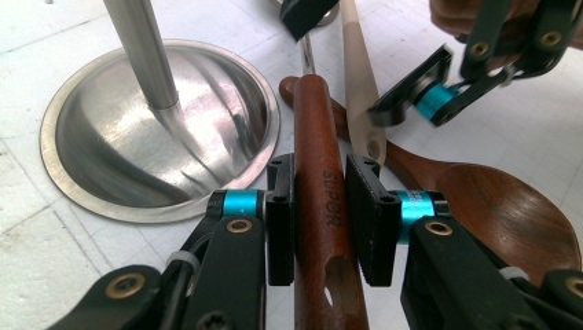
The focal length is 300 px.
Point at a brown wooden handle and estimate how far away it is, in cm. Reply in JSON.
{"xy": [330, 308], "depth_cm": 6.9}
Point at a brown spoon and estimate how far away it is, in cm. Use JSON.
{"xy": [510, 216], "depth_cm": 18.8}
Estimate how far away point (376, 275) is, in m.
0.073
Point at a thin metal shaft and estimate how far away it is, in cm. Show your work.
Location: (153, 52)
Edges: (128, 58), (162, 43)
Size in pixels = √((162 - 128)² + (58 - 43)²) = 37 px
Real size ≈ 1.9 cm
Distance = focal length · real size / size in pixels = 300 · 1.9 / 37 = 15.4 cm
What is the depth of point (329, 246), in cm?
7.4
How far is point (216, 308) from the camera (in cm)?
4.8
